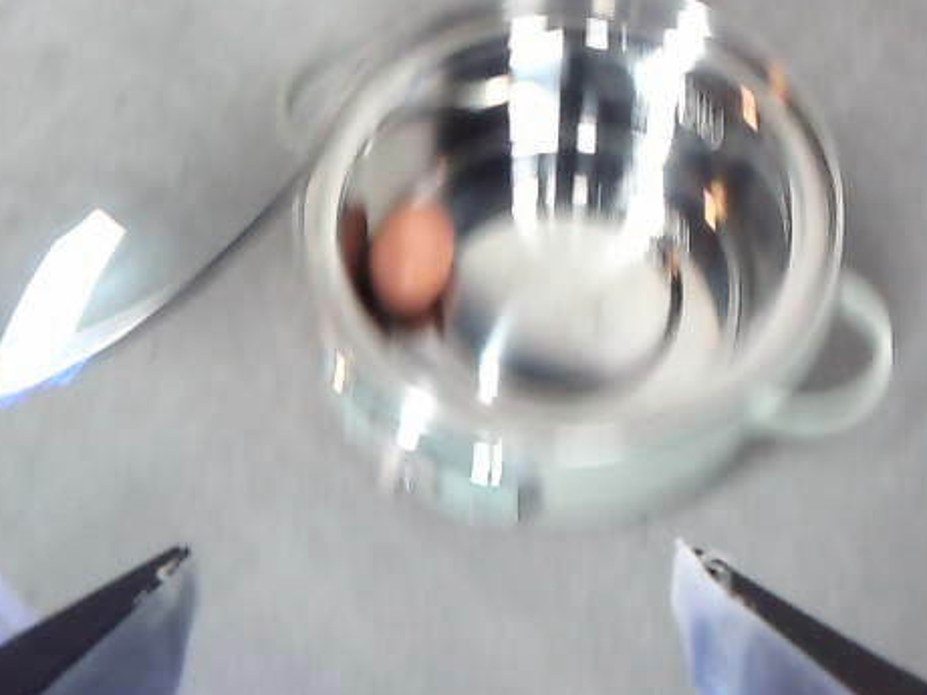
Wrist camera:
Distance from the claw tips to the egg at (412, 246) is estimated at 0.328 m.
